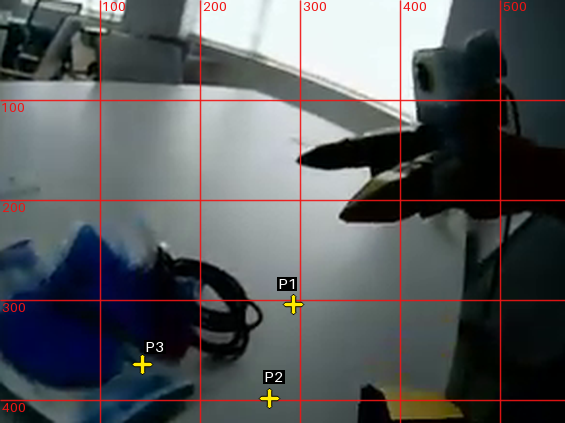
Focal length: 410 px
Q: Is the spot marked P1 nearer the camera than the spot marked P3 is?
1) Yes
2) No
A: 2
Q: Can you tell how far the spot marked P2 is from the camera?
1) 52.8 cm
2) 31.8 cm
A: 2
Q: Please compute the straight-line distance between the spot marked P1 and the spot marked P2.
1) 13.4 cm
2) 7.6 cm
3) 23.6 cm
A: 1
